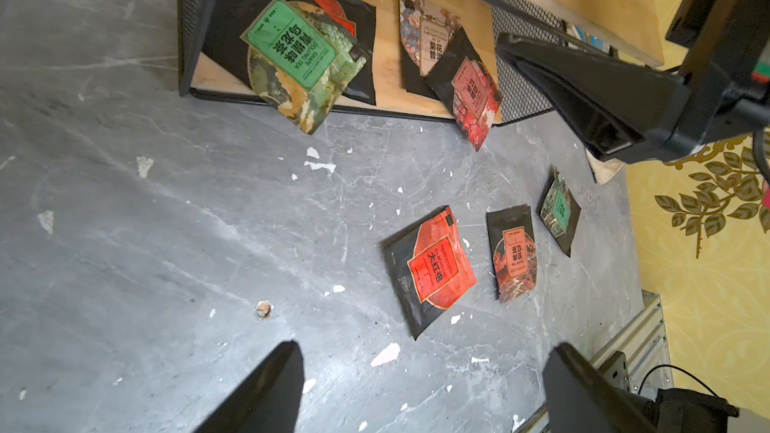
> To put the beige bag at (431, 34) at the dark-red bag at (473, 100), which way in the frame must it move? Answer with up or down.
down
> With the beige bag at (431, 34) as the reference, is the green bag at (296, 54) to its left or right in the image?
left
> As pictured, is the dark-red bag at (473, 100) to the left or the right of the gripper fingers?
right
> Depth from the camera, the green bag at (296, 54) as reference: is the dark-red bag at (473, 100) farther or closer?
farther
